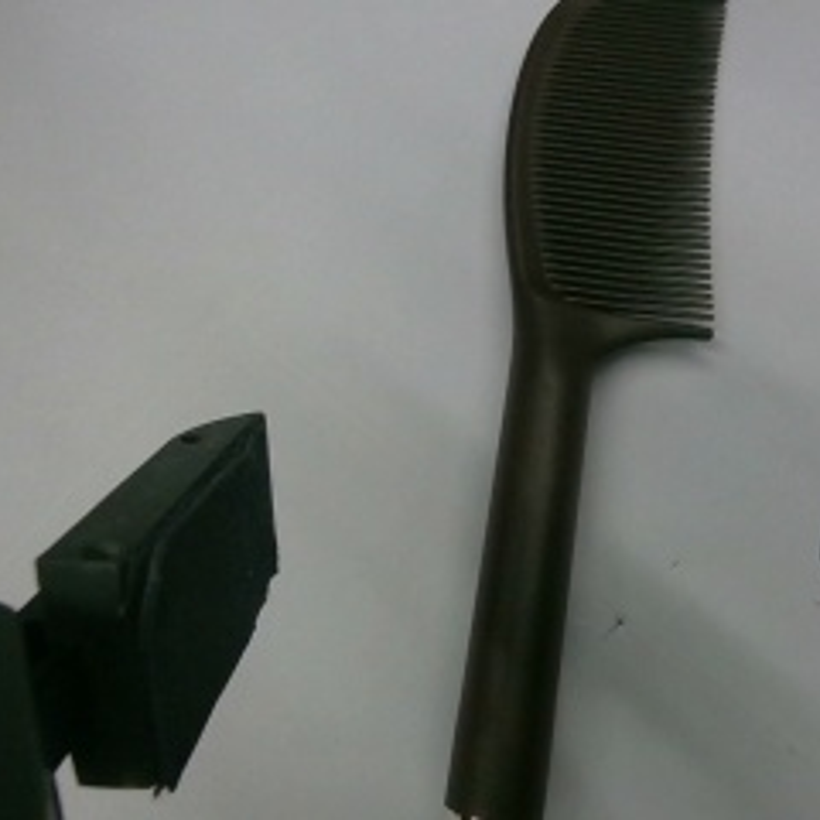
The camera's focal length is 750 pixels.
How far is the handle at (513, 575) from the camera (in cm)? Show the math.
True size ≈ 1.7 cm
Edge pixels: (483, 572), (568, 581)
Size in the image = sqrt((568 - 483)^2 + (581 - 572)^2) = 85 px
Distance = focal length * true size / size in the image = 750 * 1.7 / 85 = 15.0 cm
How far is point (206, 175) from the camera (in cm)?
20.1
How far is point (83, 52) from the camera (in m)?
0.218
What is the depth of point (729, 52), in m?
0.195
